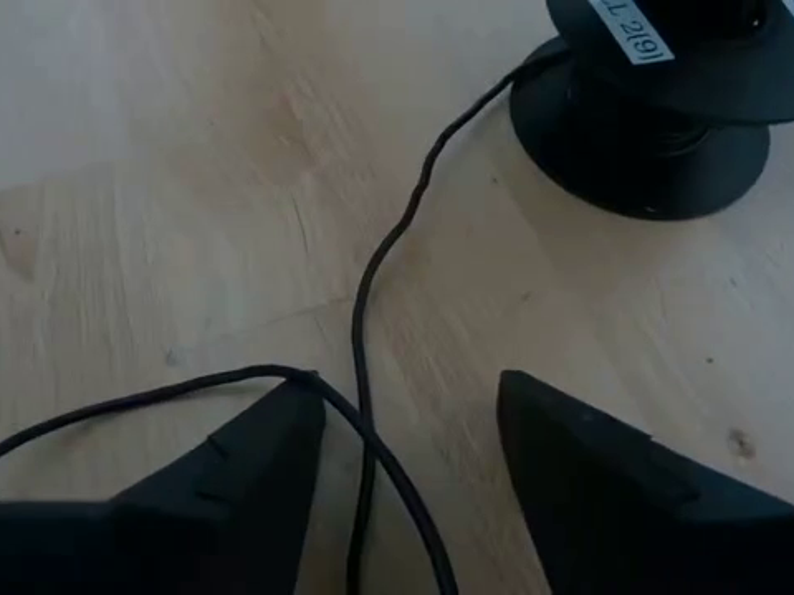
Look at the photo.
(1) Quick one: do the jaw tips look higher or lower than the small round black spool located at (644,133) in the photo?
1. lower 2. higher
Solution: 1
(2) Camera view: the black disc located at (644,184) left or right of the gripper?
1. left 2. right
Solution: 2
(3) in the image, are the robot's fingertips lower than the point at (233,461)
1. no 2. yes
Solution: 1
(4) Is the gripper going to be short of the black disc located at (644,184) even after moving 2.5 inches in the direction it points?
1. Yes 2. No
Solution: 2
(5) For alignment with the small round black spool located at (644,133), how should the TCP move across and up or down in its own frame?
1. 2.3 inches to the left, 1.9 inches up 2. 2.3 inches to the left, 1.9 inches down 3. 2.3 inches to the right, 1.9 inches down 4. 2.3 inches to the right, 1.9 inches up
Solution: 4
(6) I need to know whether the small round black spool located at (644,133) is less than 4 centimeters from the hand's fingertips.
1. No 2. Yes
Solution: 1
